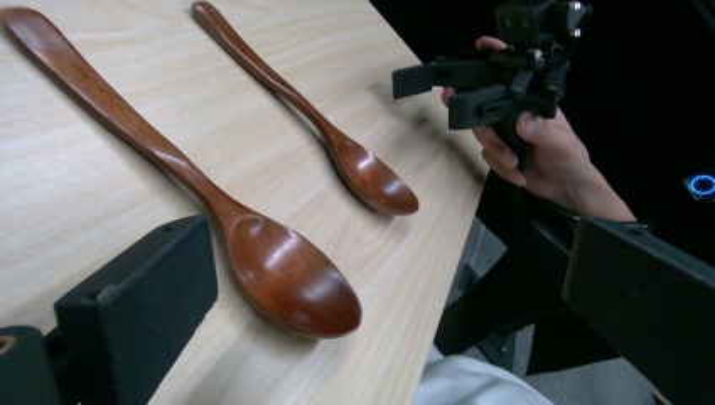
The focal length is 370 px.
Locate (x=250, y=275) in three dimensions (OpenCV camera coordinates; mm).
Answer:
(-42, 29, 144)

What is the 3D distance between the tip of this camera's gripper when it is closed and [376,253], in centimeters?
10.7

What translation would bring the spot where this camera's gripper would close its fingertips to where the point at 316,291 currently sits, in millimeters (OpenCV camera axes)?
(-27, 30, 41)

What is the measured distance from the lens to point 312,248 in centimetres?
16.6

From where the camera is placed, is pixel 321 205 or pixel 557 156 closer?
pixel 321 205

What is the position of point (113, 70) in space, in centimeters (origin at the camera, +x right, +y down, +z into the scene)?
(-11.1, -6.0, 16.5)

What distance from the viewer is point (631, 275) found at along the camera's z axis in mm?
73

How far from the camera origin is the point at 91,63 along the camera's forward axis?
0.159 meters

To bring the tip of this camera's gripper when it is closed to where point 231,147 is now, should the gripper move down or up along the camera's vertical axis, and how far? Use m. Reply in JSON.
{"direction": "up", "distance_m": 0.036}

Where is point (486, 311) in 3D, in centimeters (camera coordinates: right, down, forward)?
(15.1, 12.7, 42.8)

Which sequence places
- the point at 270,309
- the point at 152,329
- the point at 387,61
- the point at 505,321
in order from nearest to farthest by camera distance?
the point at 152,329
the point at 270,309
the point at 387,61
the point at 505,321

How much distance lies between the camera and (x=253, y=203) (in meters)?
0.177

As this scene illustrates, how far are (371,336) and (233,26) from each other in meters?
0.213

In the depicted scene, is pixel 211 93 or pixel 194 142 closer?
pixel 194 142

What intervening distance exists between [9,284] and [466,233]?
0.913ft

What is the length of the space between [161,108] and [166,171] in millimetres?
36

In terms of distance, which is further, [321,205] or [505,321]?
[505,321]

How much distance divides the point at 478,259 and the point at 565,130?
1345 mm

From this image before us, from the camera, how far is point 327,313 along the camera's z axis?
0.152 meters

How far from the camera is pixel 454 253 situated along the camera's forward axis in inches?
10.93

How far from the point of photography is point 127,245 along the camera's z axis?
0.130 m

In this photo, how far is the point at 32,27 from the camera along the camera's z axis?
14.5 cm

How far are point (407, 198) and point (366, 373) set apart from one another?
11.2 centimetres

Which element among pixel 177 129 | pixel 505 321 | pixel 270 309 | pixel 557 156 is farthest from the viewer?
pixel 505 321

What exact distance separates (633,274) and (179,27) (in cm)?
23.6

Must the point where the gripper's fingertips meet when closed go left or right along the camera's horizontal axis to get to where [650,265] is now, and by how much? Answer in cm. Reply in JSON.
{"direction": "right", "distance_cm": 4.7}

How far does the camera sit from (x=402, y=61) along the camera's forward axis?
41.8 centimetres
